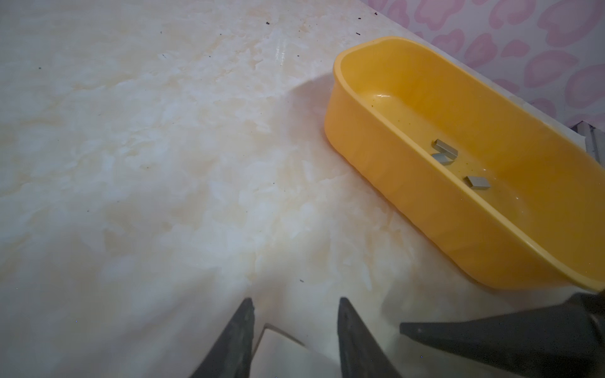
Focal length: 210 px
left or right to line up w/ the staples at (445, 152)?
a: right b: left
a
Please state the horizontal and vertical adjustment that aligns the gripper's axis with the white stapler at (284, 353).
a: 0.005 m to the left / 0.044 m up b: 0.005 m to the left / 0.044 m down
b
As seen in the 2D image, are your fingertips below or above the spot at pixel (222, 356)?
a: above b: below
a
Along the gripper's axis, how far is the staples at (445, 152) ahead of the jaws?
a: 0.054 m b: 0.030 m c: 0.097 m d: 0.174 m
d
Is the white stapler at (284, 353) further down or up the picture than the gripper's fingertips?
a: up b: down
b
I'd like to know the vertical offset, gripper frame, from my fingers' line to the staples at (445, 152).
0.013 m up
